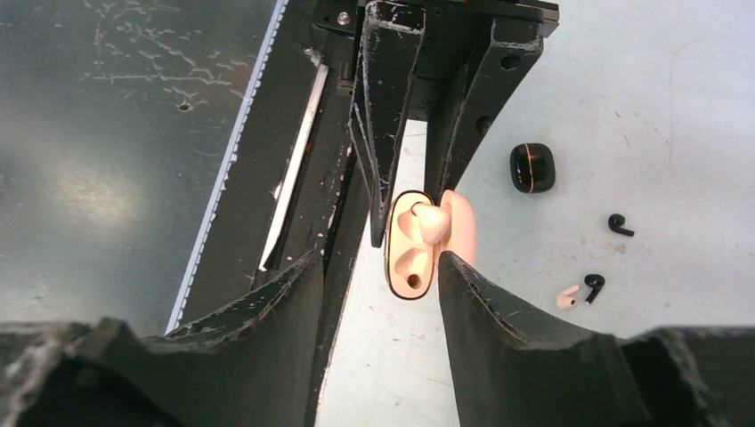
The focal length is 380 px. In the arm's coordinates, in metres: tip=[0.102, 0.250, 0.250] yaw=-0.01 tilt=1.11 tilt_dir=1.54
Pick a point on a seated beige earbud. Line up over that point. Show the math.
Seated beige earbud: pixel (564, 300)
Spot straight below the gripper: (372, 287)
Offset right in the image ≈ 0.192 m
Offset up in the image ≈ -0.015 m
Image right, in the arm's axes = (cos(yaw), sin(yaw)) = (cos(-0.01), sin(-0.01)) = (1.000, -0.010)
Image up, in the arm's axes = (-sin(yaw), cos(yaw)) = (0.010, 1.000)
Move = offset right * image right + offset up * image up = 0.192 * (1.000, -0.010) + (-0.015) * (0.010, 1.000) = (0.192, -0.017) m
Goal = tip + move = (0.102, 0.250) + (0.192, -0.017) = (0.294, 0.233) m
Distance to move = sqrt(0.192^2 + (-0.017)^2) = 0.193 m
Lined up to begin with (within 0.02 m)? 0.193 >= 0.02, so no
